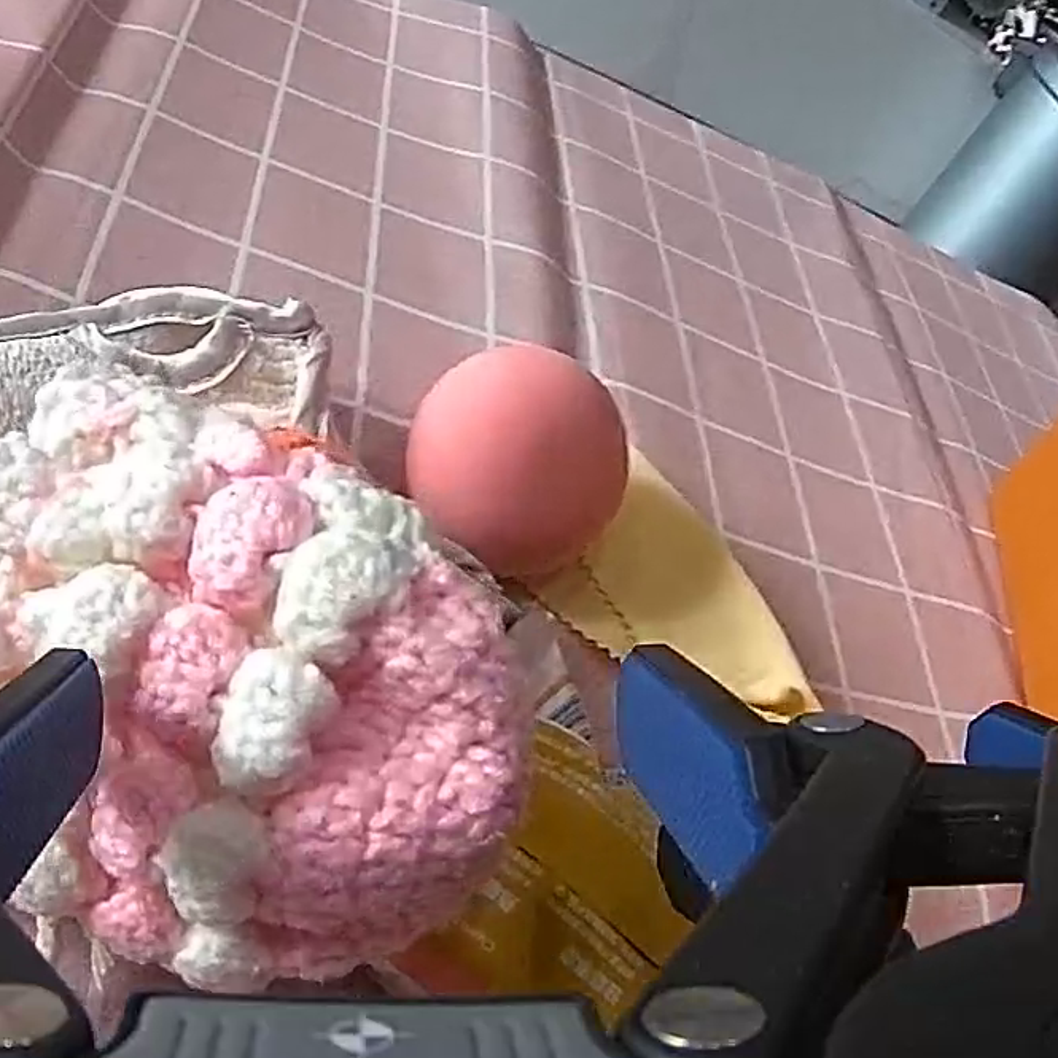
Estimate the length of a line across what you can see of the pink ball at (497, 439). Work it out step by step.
Actual size ≈ 5.2 cm
Endpoints: (430, 390), (607, 521)
Size in the image = sqrt((607 - 430)^2 + (521 - 390)^2) = 220 px
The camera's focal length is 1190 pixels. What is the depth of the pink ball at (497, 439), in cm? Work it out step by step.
Depth = focal length * actual size / size in the image = 1190 * 5.2 / 220 = 28.1 cm
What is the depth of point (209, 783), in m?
0.16
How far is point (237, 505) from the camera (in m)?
0.17
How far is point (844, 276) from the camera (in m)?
0.49
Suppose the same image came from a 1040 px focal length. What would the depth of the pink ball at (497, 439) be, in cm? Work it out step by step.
Depth = focal length * actual size / size in the image = 1040 * 5.2 / 220 = 24.6 cm
